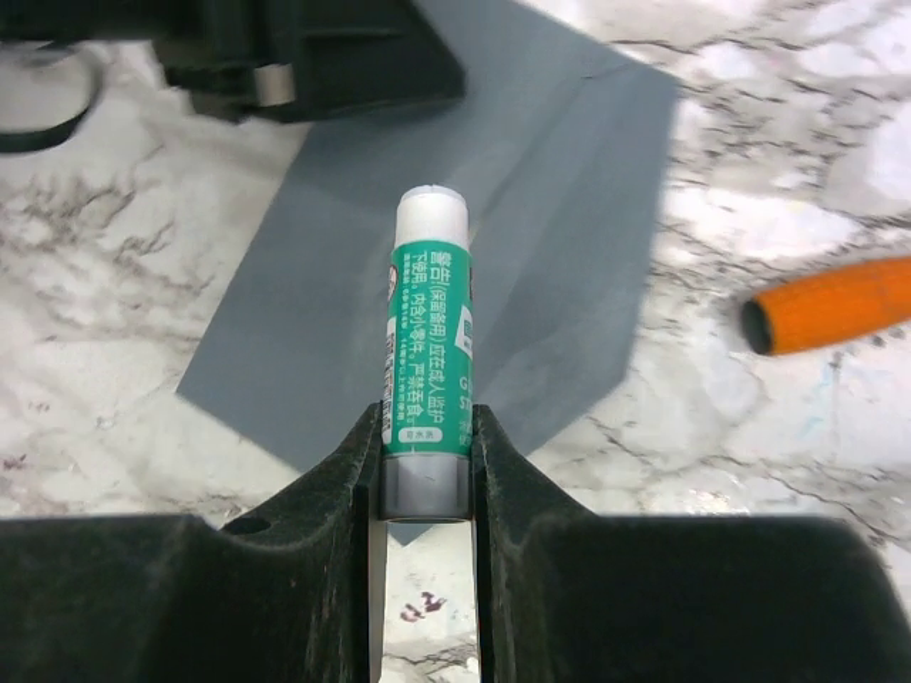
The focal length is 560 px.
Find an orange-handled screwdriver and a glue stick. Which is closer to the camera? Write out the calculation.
Orange-handled screwdriver: pixel (833, 306), depth ≈ 19.0 cm
Glue stick: pixel (429, 327), depth ≈ 12.8 cm
Depths: 12.8 < 19.0
Closer: glue stick
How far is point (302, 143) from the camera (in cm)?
24.4
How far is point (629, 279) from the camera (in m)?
0.226
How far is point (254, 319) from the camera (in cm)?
25.4
